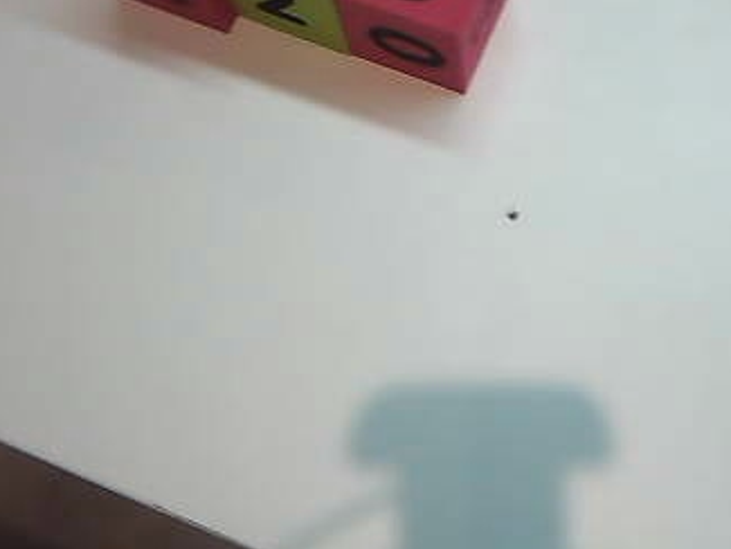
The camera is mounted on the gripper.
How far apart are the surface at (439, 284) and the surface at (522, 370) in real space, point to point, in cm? 4.6
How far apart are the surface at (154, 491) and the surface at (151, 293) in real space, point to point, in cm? 7.5
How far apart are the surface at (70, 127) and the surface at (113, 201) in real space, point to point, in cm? 3.7
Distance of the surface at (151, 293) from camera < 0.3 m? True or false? False
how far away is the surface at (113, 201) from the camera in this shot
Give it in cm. 41.9
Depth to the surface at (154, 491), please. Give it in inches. 15.3
